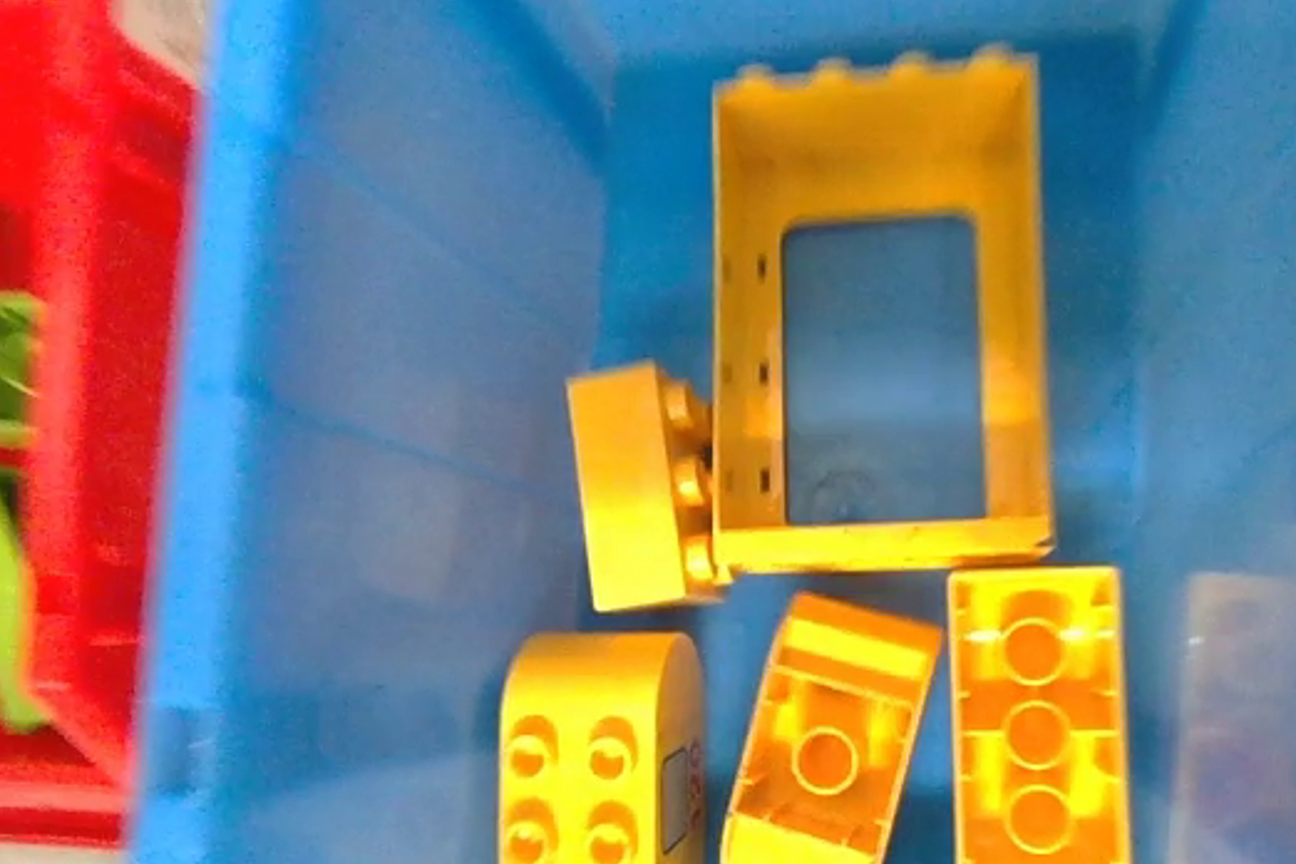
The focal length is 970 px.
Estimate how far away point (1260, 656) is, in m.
0.141
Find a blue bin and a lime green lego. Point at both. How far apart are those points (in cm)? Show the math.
Blue bin: at (455, 202), depth ≈ 16.7 cm
Lime green lego: at (8, 314), depth ≈ 21.9 cm
Offset across the image ≈ 12.0 cm
Depth offset = 21.9 - 16.7 = 5.2 cm
Distance = √(offset across the image² + depth offset²) = √(12.0² + 5.2²) = 13.1 cm
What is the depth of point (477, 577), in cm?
17.7
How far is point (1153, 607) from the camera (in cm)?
19.8
